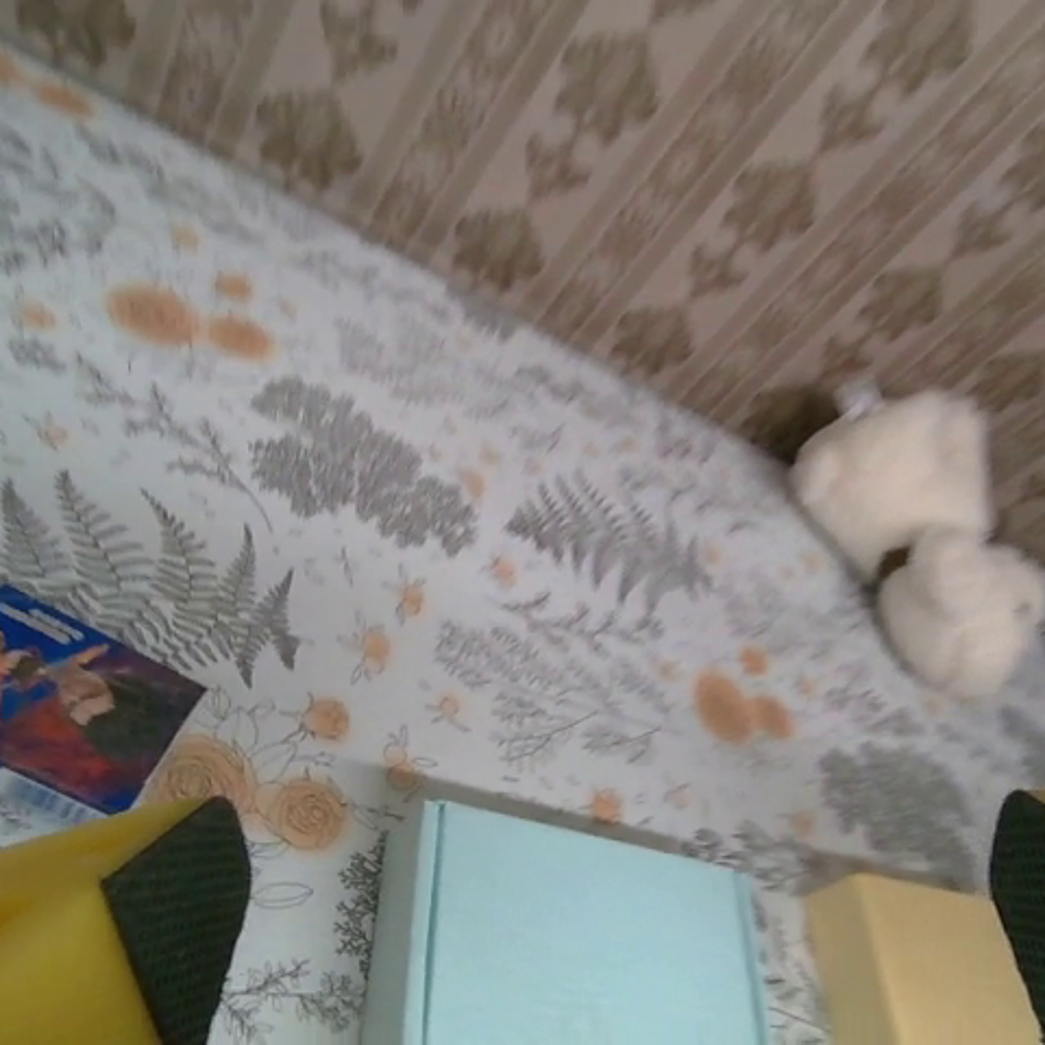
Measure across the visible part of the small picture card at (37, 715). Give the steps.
Physical size ≈ 5.0 cm
Endpoints: (9, 770), (84, 625)
Size in pixels = √((84 - 9)² + (770 - 625)²) = 163 px
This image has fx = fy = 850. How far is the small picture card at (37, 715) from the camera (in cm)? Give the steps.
Distance = focal length · physical size / size in pixels = 850 · 5.0 / 163 = 26.1 cm
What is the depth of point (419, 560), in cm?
42.3
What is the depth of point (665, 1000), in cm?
31.2
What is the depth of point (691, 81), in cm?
53.0
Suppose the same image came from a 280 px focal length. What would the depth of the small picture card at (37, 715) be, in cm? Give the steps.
Distance = focal length · physical size / size in pixels = 280 · 5.0 / 163 = 8.6 cm
